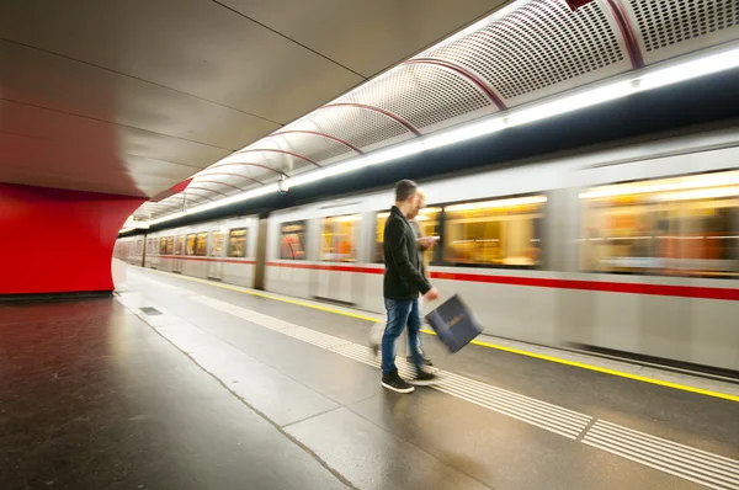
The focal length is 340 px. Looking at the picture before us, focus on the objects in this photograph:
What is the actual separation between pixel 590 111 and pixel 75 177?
8.62 meters

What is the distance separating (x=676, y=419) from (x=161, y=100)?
4952 millimetres

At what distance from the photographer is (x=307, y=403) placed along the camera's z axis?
270 centimetres

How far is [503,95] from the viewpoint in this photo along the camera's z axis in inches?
158

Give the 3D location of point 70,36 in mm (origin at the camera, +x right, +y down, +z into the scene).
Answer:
(-1858, -1299, 2096)

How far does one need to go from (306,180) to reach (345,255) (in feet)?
7.00

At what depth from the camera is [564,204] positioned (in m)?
4.29

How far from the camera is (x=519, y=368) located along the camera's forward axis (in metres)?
3.64

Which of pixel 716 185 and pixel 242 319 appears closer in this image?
pixel 716 185

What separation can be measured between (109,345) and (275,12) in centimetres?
418

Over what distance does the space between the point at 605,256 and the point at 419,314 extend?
243 centimetres

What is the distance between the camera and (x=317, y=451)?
6.68ft

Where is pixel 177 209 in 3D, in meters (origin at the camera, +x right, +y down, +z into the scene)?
(-8.70, -1.60, 15.31)

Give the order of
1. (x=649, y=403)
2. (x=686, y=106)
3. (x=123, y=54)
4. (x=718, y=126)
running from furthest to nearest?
(x=686, y=106) → (x=718, y=126) → (x=649, y=403) → (x=123, y=54)

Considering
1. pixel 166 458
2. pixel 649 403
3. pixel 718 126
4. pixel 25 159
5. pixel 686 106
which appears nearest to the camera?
pixel 166 458

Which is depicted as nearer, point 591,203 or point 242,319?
point 591,203

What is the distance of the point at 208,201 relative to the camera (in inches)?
491

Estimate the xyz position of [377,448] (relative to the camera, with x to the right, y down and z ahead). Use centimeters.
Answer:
(5, 127, 209)

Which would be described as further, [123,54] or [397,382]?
[397,382]

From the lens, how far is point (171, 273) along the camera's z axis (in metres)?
16.2

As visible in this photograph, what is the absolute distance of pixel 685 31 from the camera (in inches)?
109

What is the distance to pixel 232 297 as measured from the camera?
846 cm

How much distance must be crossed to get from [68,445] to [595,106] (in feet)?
20.3
